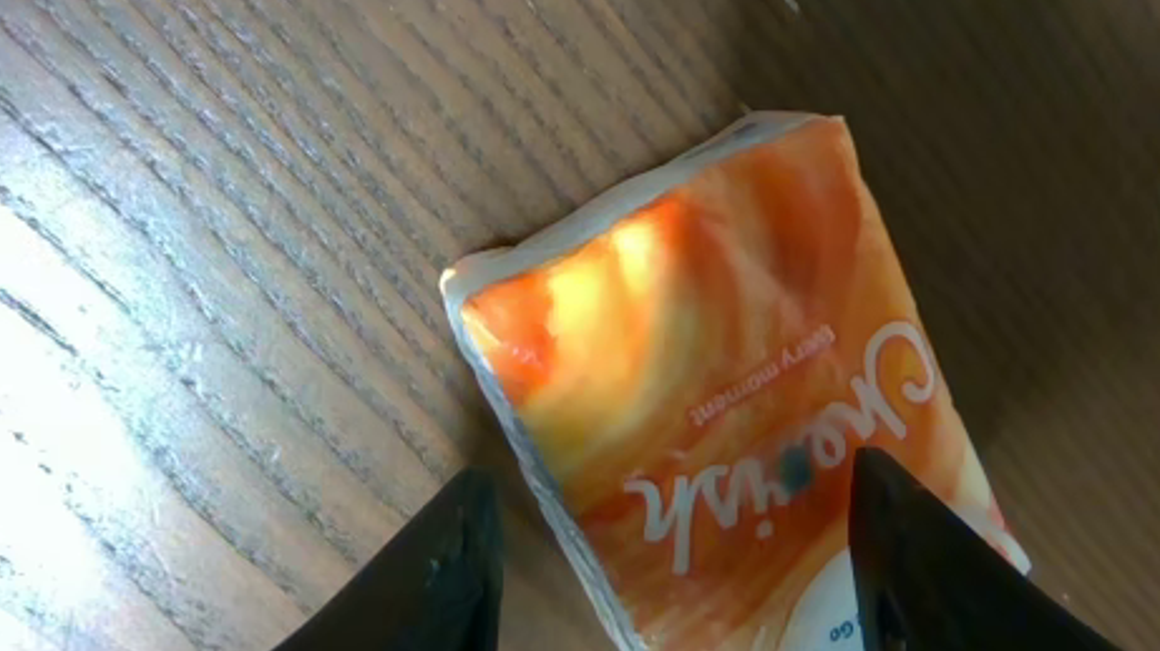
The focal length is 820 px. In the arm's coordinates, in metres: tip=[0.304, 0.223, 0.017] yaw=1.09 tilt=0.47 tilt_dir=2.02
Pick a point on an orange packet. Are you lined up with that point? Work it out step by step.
Orange packet: at (738, 385)
Spot straight below the gripper: (655, 529)
Error right in the picture ≈ 0.009 m
Error up in the picture ≈ 0.017 m
Picture right, in the arm's axes = (cos(yaw), sin(yaw)) = (cos(1.09), sin(1.09)) = (0.462, 0.887)
Picture up, in the arm's axes = (-sin(yaw), cos(yaw)) = (-0.887, 0.462)
Move = error right · picture right + error up · picture up = 0.009 · (0.462, 0.887) + 0.017 · (-0.887, 0.462) = (-0.011, 0.016) m
Goal = tip + move = (0.304, 0.223) + (-0.011, 0.016) = (0.293, 0.239) m
Length of the move = √((-0.011)² + 0.016²) = 0.019 m
Lined up (within 0.02 m)? 0.019 < 0.02, so yes
